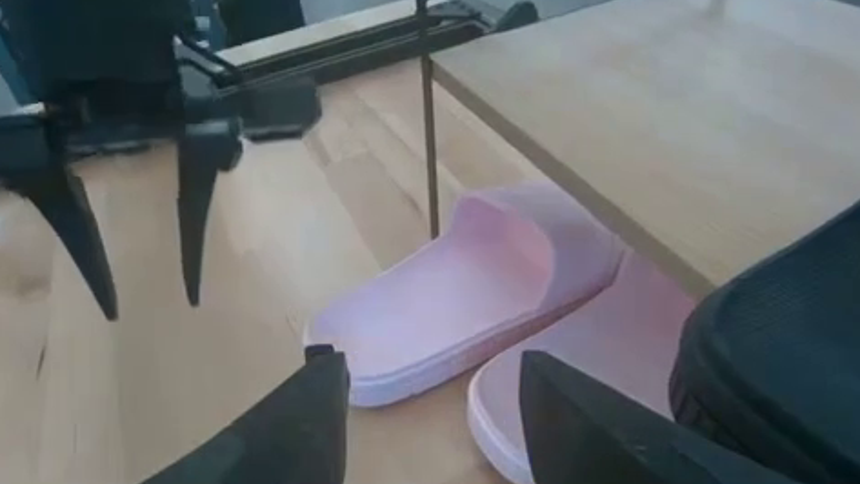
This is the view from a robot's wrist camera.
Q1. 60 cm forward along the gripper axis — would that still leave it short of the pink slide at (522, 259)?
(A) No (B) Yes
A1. A

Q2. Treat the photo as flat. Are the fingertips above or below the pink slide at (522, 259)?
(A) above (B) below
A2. B

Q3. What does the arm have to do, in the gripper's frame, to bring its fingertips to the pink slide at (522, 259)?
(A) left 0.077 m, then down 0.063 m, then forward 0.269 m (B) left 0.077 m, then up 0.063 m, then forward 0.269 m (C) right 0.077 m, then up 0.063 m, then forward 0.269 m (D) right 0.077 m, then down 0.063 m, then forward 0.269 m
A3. D

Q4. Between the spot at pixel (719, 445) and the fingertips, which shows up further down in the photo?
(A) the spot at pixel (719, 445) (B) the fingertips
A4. A

